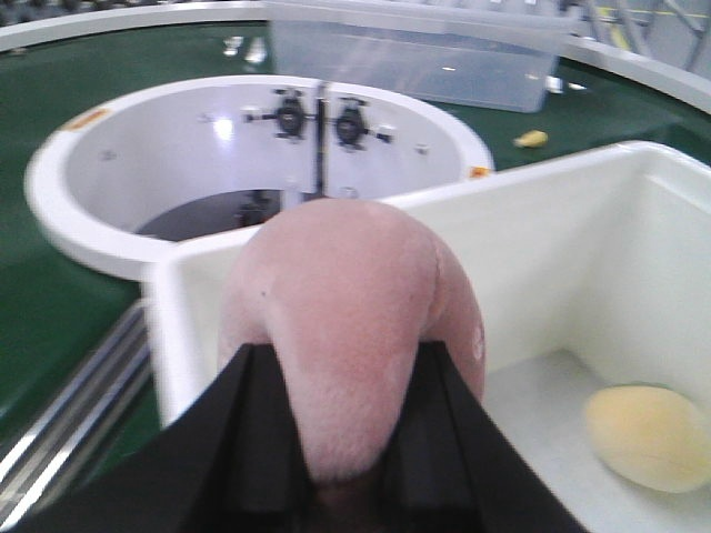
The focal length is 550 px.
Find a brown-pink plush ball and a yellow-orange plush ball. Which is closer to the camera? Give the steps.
Brown-pink plush ball: pixel (344, 300), depth ≈ 10.1 cm
Yellow-orange plush ball: pixel (650, 435), depth ≈ 38.8 cm
Comparison: 10.1 < 38.8
Answer: brown-pink plush ball
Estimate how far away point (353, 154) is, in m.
1.05
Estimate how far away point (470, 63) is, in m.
1.02
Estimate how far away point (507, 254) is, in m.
0.41
